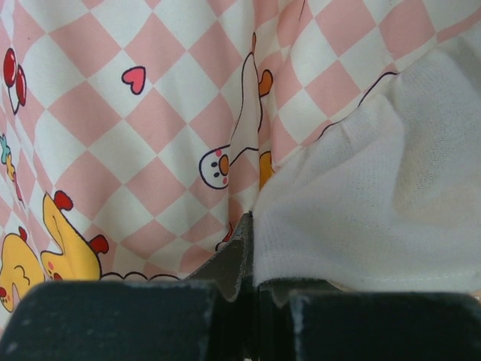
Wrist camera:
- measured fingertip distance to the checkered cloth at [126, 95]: 7.5 centimeters
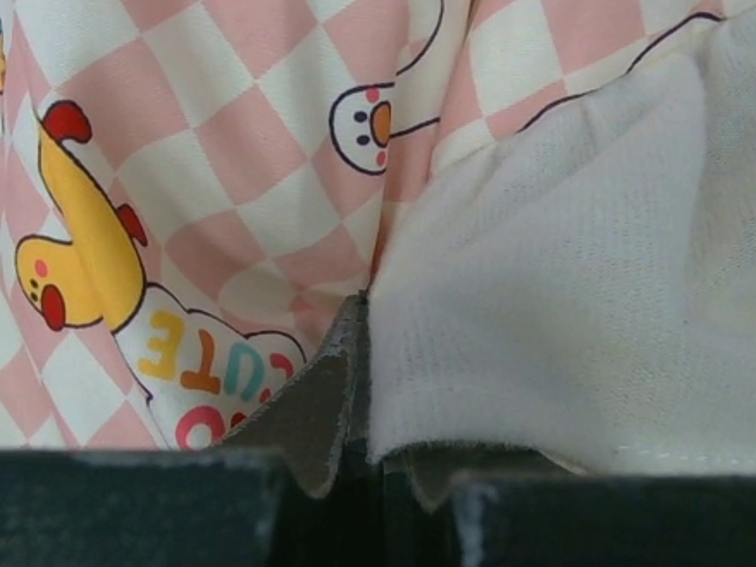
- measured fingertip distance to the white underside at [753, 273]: 6.9 centimeters
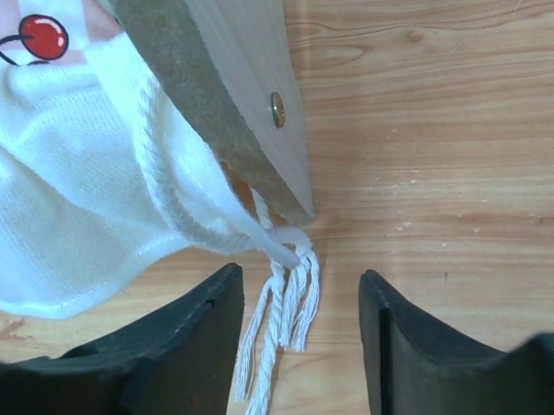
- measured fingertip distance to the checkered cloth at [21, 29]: 11.3 centimeters
